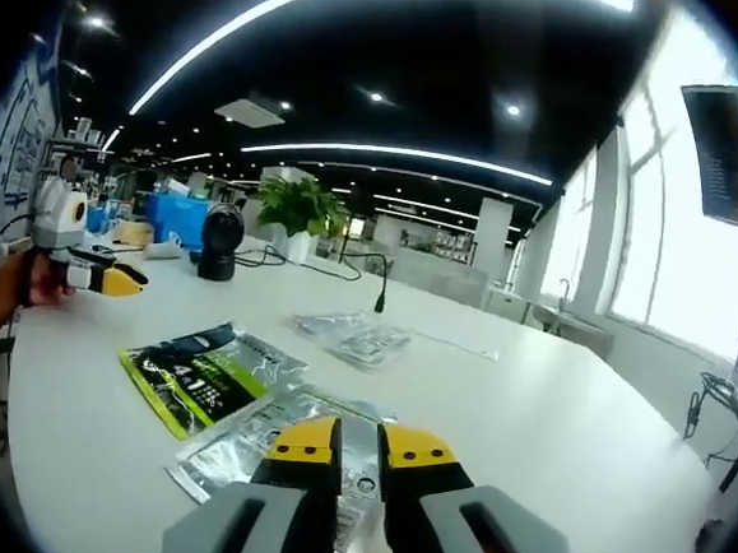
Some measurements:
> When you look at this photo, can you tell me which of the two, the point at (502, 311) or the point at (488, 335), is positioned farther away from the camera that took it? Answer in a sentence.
Of the point at (502, 311) and the point at (488, 335), the more remote from the camera is the point at (502, 311).
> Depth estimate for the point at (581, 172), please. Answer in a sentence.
From the viewpoint of this photo, the point at (581, 172) is 2.50 meters away.
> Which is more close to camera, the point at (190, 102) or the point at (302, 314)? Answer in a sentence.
Of the two, the point at (190, 102) and the point at (302, 314), the one nearest the camera is the point at (302, 314).
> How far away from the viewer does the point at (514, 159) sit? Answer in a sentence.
The point at (514, 159) appears at a camera distance of 3.36 meters.
